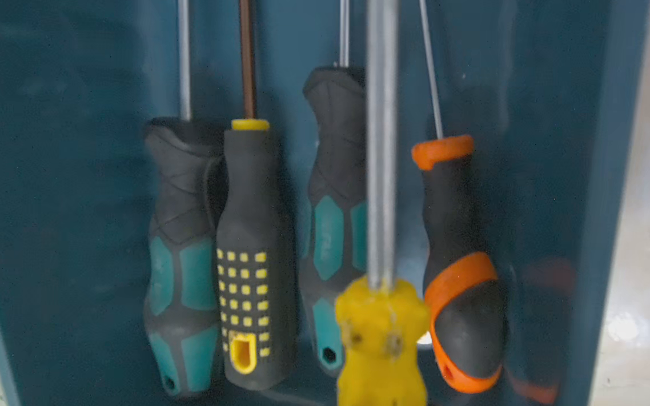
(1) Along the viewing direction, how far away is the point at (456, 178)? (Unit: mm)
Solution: 116
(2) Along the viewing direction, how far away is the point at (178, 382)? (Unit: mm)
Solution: 163
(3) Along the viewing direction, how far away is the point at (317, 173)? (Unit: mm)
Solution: 126
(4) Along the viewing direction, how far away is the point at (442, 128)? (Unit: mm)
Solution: 127
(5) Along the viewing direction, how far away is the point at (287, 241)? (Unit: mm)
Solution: 146
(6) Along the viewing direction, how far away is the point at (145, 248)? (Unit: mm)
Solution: 169
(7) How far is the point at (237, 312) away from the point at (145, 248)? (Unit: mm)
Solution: 50
